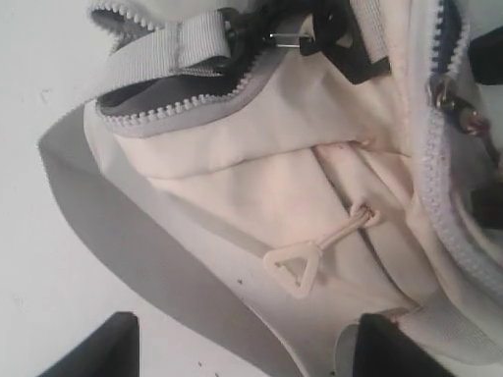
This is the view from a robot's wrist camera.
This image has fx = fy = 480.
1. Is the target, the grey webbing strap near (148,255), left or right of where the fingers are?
left
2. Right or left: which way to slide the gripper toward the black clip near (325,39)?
right
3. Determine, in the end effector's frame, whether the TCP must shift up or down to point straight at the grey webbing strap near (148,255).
Down.
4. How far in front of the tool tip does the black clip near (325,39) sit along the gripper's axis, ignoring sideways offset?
Roughly 105 mm.
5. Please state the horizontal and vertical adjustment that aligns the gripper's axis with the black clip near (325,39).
30 mm to the right and 69 mm up.
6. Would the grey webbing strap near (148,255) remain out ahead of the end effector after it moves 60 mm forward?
Yes.
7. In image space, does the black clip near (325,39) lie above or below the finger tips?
Above.
